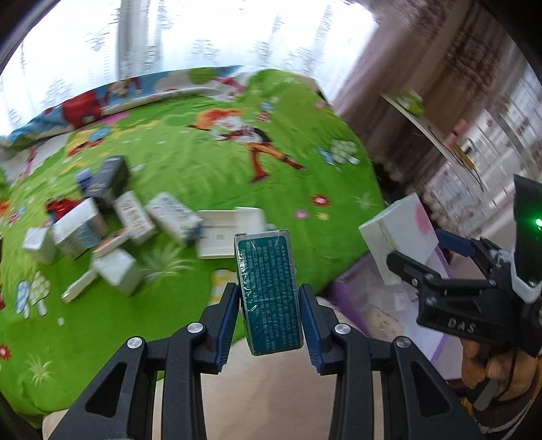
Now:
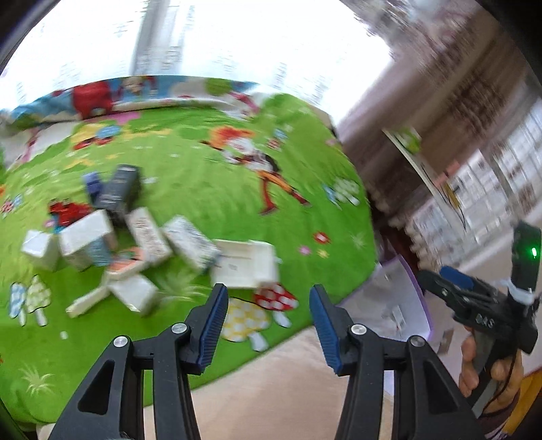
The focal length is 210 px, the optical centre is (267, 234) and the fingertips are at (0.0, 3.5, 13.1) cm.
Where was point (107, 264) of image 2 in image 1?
[93, 245]
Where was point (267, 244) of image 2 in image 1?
[256, 209]
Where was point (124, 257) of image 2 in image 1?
[109, 237]
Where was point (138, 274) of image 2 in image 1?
[118, 249]
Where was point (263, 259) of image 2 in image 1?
[252, 225]
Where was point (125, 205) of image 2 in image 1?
[110, 190]
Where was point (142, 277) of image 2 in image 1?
[123, 252]
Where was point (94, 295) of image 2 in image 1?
[84, 279]
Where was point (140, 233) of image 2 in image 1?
[126, 214]
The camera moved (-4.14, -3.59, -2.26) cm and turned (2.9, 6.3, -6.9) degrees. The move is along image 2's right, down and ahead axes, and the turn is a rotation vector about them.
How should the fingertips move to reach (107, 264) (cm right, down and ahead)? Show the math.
In image 1: (93, 245)
Lens distortion: too large to triangulate
Depth ≈ 17.6 cm
Right of the camera ≈ -17.3 cm
Down from the camera ≈ 3.3 cm
Offset = (right, down, depth) − fingertips = (-17.3, 3.3, 17.6) − (0.0, 3.5, 13.1) = (-17.3, -0.2, 4.5) cm
Between the fingers? no
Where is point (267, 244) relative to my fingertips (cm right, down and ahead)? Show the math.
In image 1: (256, 209)
Lens distortion: small
Without the rotation = (256, 209) rotated by (-2.9, -6.3, 6.9) degrees = (235, 217)
Disparity in x = 235 − 267 = -32 px
Pixels from centre = 235 − 267 = -32 px
Depth = (focal length × move right − pixels from centre × move ahead) ÷ disparity = (210 × (-4.14) − (-32) × (-2.26)) ÷ (-32) = (-869.4 − 72.32) ÷ (-32) = -941.72 ÷ (-32) = 29.4 cm
Right of the camera = (x − centre x) × depth ÷ focal length = (267 − 267) × 29.4 ÷ 210 = 0.0 cm
Down from the camera = (y − centre y) × depth ÷ focal length = (244 − 234) × 29.4 ÷ 210 = 1.4 cm
Offset = (right, down, depth) − fingertips = (0.0, 1.4, 29.4) − (0.0, 3.5, 13.1) = (0.0, -2.1, 16.3) cm
Between the fingers? no
